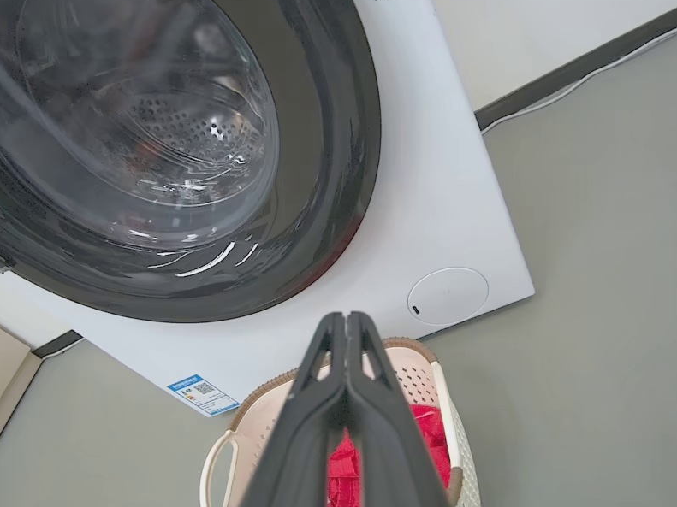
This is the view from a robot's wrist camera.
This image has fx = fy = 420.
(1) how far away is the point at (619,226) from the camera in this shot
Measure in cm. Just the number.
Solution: 66.0
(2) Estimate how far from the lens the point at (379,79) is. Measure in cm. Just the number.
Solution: 44.2
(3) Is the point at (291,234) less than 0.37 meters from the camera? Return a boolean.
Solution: False
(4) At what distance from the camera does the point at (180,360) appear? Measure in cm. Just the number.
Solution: 71.3
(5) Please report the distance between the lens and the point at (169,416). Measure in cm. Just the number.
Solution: 94.0
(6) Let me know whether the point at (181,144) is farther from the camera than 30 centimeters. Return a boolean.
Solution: True
